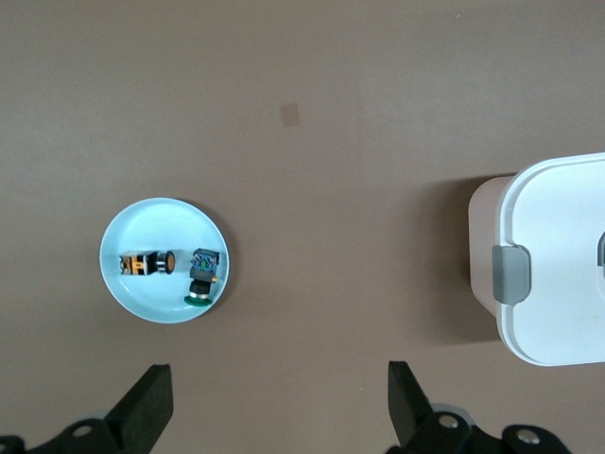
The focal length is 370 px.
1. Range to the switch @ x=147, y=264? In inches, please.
20.0 inches
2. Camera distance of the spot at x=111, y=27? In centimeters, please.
49.1 centimeters
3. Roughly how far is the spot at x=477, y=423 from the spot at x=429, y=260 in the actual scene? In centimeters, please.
28.8 centimeters
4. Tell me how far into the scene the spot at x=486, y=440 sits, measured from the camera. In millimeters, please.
102 millimeters
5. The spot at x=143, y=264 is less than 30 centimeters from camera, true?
no
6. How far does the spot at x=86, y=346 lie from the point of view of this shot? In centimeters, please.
56.3 centimeters
